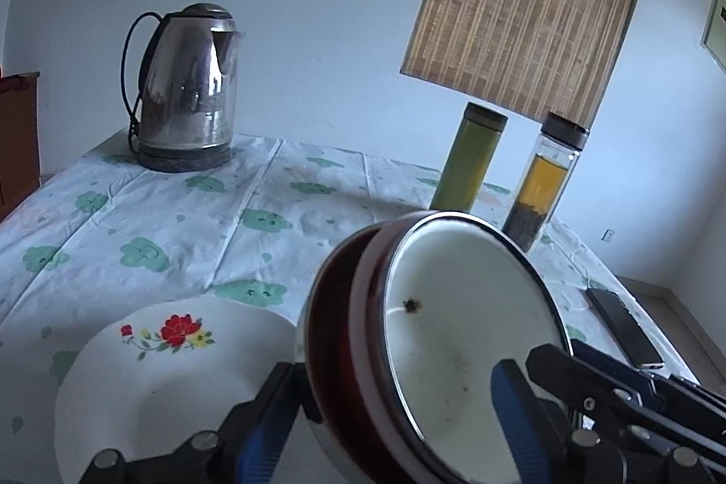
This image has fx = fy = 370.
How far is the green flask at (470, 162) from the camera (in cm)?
51.1
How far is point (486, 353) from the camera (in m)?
0.168
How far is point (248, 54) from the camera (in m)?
1.379
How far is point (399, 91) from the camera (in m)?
1.615
